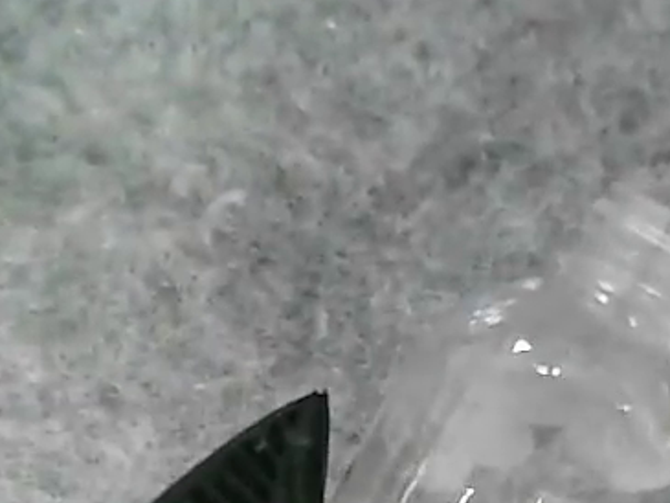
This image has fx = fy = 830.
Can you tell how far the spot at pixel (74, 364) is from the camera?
139 mm
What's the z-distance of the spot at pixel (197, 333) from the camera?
135 mm
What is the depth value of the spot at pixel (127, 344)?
137 mm
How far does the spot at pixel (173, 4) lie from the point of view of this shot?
125 mm
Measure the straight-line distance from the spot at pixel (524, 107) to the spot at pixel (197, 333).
62 mm
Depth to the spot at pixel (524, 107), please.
120 mm
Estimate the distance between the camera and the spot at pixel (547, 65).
119 mm
